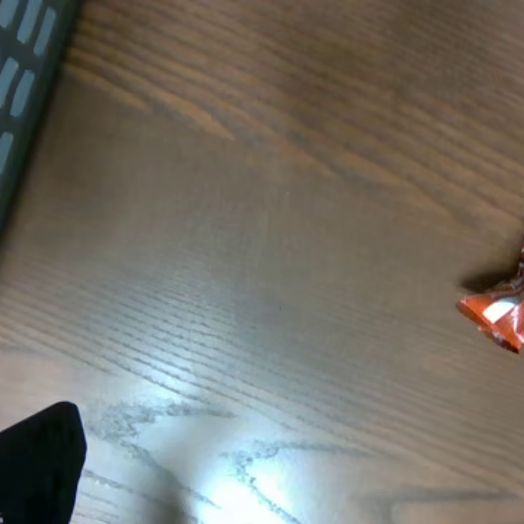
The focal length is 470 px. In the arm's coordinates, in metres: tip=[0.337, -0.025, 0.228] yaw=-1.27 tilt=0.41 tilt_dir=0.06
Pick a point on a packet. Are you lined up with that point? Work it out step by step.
Packet: at (502, 310)
Going straight down, the gripper lands at: (271, 290)
Offset right in the picture: about 0.153 m
Offset up in the picture: about -0.010 m
Picture right, in the arm's axes = (cos(yaw), sin(yaw)) = (cos(-1.27), sin(-1.27)) = (0.296, -0.955)
Picture up, in the arm's axes = (-sin(yaw), cos(yaw)) = (0.955, 0.296)
Move = offset right * picture right + offset up * picture up = 0.153 * (0.296, -0.955) + (-0.010) * (0.955, 0.296) = (0.036, -0.149) m
Target = tip + move = (0.337, -0.025) + (0.036, -0.149) = (0.373, -0.174) m
Distance to move = sqrt(0.036^2 + (-0.149)^2) = 0.153 m
Lined up (within 0.02 m)? 0.153 >= 0.02, so no
